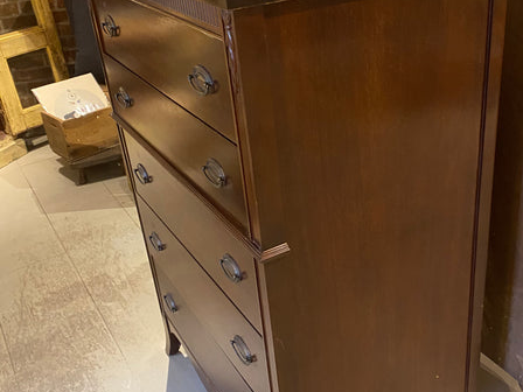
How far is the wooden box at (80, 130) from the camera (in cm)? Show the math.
Edges: (45, 134), (118, 134)
Real size ≈ 35.0 cm
Apparent size = 118 - 45 = 73 px
Focal length ≈ 600 px
Distance from the camera = focal length × real size / apparent size = 600 × 35.0 / 73 = 287.7 cm
